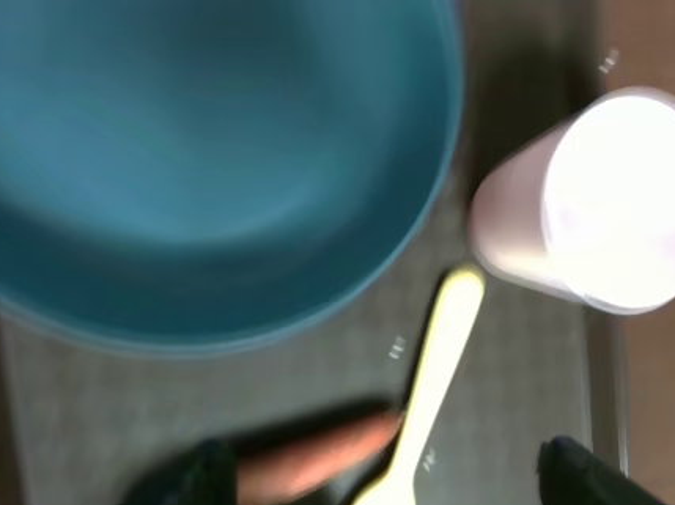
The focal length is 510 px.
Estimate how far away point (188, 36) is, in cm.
22.0
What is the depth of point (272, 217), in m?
0.231
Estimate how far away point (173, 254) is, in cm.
22.0
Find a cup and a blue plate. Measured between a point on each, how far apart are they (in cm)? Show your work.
Cup: at (597, 210), depth: about 18.9 cm
Blue plate: at (164, 159), depth: about 21.9 cm
Offset in the image plane: about 17.6 cm
Depth offset = 21.9 - 18.9 = 3.0 cm
Total distance = sqrt(offset in the image plane^2 + depth offset^2) = sqrt(17.6^2 + 3.0^2) = 17.9 cm
